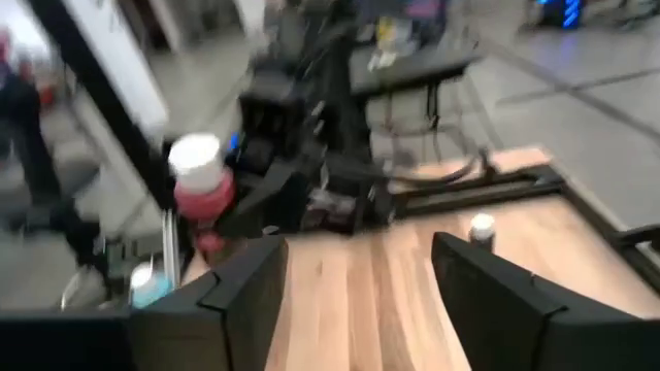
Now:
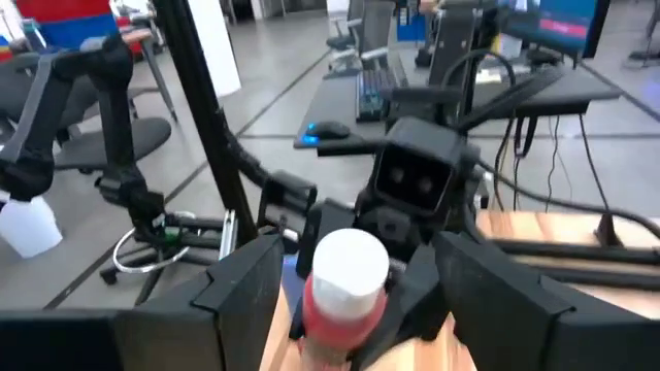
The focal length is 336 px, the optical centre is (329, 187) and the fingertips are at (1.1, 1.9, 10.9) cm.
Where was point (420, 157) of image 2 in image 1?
[264, 100]
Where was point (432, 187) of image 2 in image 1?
[282, 124]
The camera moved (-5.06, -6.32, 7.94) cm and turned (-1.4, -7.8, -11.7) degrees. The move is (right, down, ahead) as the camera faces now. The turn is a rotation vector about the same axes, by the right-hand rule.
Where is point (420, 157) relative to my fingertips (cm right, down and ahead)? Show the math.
Match in image 1: (264, 100)
Lens distortion: small
With the camera's turn undone = (264, 100) rotated by (1.4, 7.8, 11.7) degrees = (329, 86)
Disparity in x = 329 - 420 = -91 px
Pixels from centre = 329 - 329 = 0 px
Depth = (focal length * move right - pixels from centre * move ahead) / disparity = (336 * (-5.06) - 0 * 7.94) / (-91) = (-1700.16 - 0) / (-91) = -1700.16 / (-91) = 18.7 cm
Right of the camera = (x - centre x) * depth / focal length = (420 - 329) * 18.7 / 336 = 5.1 cm
Down from the camera = (y - centre y) * depth / focal length = (157 - 187) * 18.7 / 336 = -1.7 cm
Offset = (right, down, depth) - fingertips = (5.1, -1.7, 18.7) - (1.1, 1.9, 10.9) = (4.0, -3.6, 7.8) cm
If I closed now, would that point be between the fingertips? no
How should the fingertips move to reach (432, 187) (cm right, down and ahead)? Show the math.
Match in image 1: (282, 124)
Lens distortion: small
With the camera's turn undone = (282, 124) rotated by (1.4, 7.8, 11.7) degrees = (342, 112)
Disparity in x = 342 - 432 = -90 px
Pixels from centre = 342 - 329 = 13 px
Depth = (focal length * move right - pixels from centre * move ahead) / disparity = (336 * (-5.06) - 13 * 7.94) / (-90) = (-1700.16 - 103.22) / (-90) = -1803.38 / (-90) = 20.0 cm
Right of the camera = (x - centre x) * depth / focal length = (432 - 329) * 20.0 / 336 = 6.1 cm
Down from the camera = (y - centre y) * depth / focal length = (187 - 187) * 20.0 / 336 = 0.0 cm
Offset = (right, down, depth) - fingertips = (6.1, 0.0, 20.0) - (1.1, 1.9, 10.9) = (5.0, -1.9, 9.1) cm
If I closed now, would that point be between the fingertips? no
